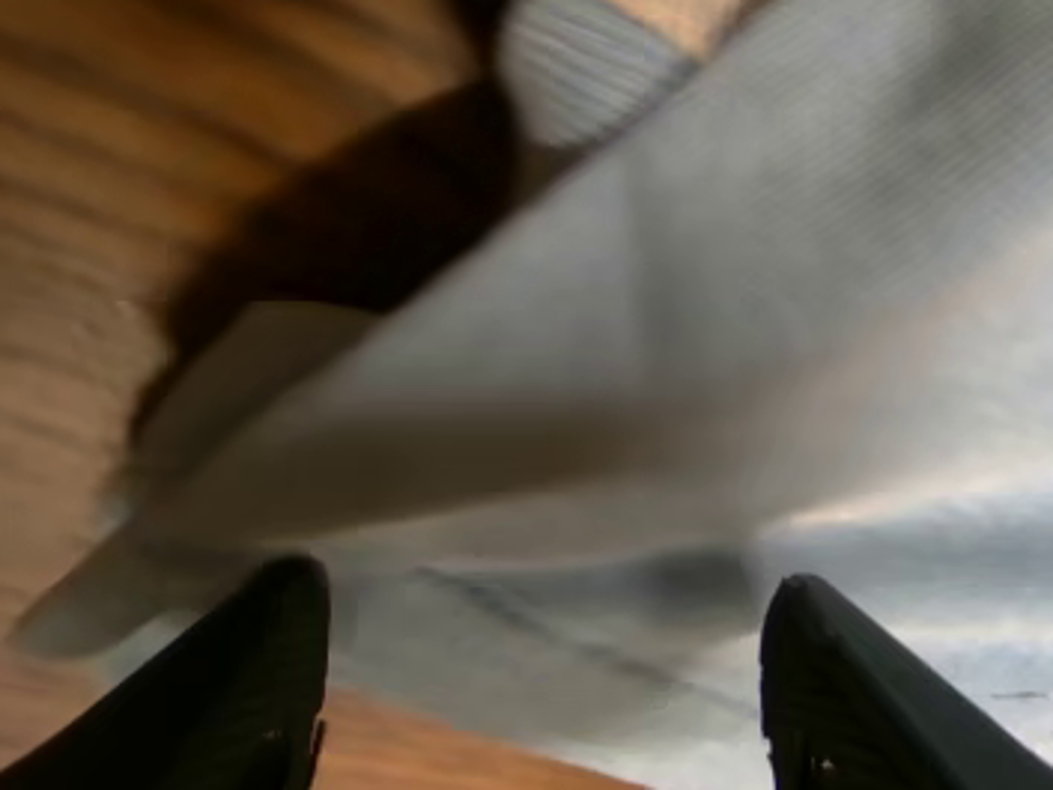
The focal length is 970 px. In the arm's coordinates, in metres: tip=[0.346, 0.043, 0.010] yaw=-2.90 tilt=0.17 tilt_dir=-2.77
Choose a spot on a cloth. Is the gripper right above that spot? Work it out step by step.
Cloth: pixel (997, 323)
Where the gripper would land: (516, 486)
Error right in the picture ≈ 0.059 m
Error up in the picture ≈ 0.016 m
Picture right, in the arm's axes = (cos(yaw), sin(yaw)) = (cos(-2.90), sin(-2.90)) = (-0.971, -0.239)
Picture up, in the arm's axes = (-sin(yaw), cos(yaw)) = (0.239, -0.971)
Move = error right × picture right + error up × picture up = 0.059 × (-0.971, -0.239) + 0.016 × (0.239, -0.971) = (-0.053, -0.030) m
New position = tip + move = (0.346, 0.043) + (-0.053, -0.030) = (0.293, 0.013) m
Length of the move = √((-0.053)² + (-0.030)²) = 0.061 m
Lined up (within 0.02 m)? 0.061 ≥ 0.02, so no
